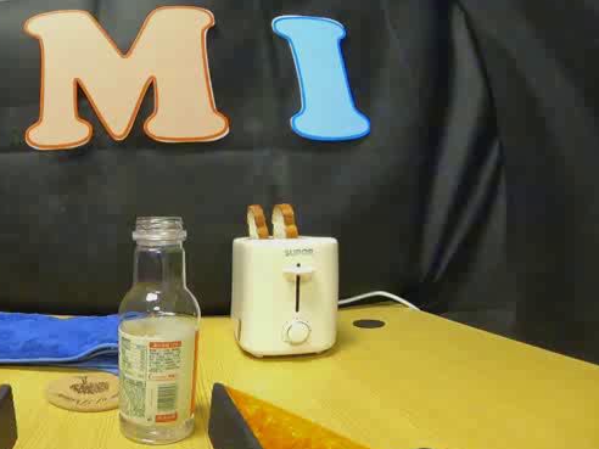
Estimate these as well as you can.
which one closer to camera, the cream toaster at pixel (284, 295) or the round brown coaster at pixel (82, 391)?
That's the round brown coaster.
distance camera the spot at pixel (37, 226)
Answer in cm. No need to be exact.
It's roughly 57 cm from the lens.
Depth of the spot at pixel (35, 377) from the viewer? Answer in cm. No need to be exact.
33 cm, roughly.
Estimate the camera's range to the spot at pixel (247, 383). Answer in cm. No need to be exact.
About 41 cm.
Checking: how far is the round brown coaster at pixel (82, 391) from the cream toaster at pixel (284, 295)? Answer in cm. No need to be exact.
That's roughly 27 cm.
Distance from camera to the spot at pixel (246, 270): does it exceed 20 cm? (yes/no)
yes
